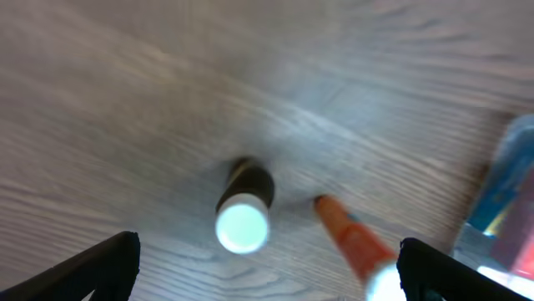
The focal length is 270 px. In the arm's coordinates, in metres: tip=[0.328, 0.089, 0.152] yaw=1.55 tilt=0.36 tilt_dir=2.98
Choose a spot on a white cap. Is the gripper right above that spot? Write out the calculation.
White cap: pixel (242, 222)
Spot straight below the gripper: (261, 203)
Offset right in the picture ~ -0.010 m
Offset up in the picture ~ -0.009 m
Picture right, in the arm's axes = (cos(yaw), sin(yaw)) = (cos(1.55), sin(1.55)) = (0.021, 1.000)
Picture up, in the arm's axes = (-sin(yaw), cos(yaw)) = (-1.000, 0.021)
Move = offset right * picture right + offset up * picture up = -0.010 * (0.021, 1.000) + (-0.009) * (-1.000, 0.021) = (0.009, -0.010) m
Target = tip + move = (0.328, 0.089) + (0.009, -0.010) = (0.337, 0.079) m
Length of the move = sqrt(0.009**2 + (-0.010)**2) = 0.013 m
Lined up (within 0.02 m)? 0.013 < 0.02, so yes
